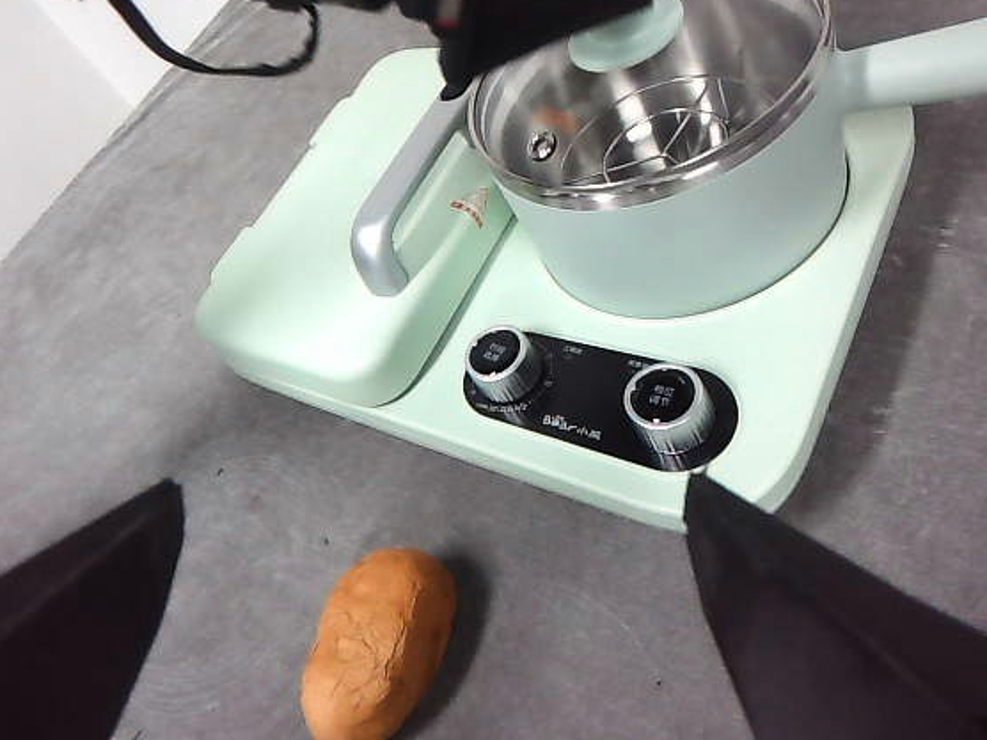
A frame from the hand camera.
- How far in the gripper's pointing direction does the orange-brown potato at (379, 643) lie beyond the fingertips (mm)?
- Around 174 mm forward.
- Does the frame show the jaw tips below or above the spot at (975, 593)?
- In the frame, the jaw tips are above the spot at (975, 593).
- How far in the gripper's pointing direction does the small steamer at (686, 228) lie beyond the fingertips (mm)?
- Around 212 mm forward.
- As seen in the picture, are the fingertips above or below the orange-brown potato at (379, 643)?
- In the picture, the fingertips are above the orange-brown potato at (379, 643).
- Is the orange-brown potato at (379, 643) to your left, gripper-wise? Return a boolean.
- True
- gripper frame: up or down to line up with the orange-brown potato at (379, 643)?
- Go down.
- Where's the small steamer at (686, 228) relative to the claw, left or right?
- The answer is right.
